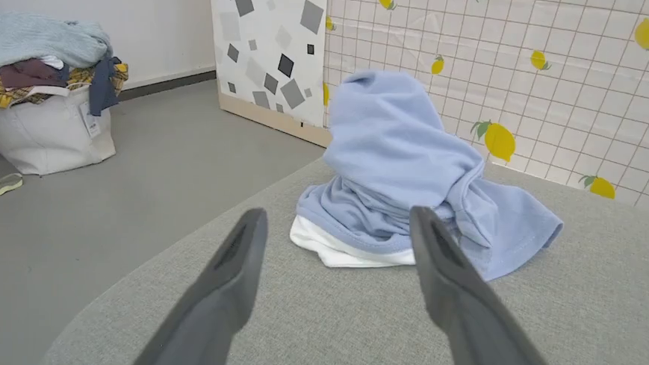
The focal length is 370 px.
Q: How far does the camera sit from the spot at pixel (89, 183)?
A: 112.6 centimetres
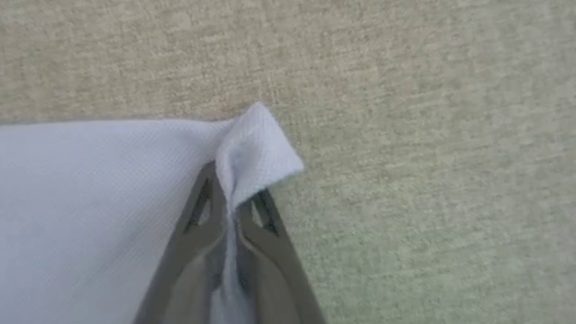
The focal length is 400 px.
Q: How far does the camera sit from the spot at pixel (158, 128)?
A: 9.8 centimetres
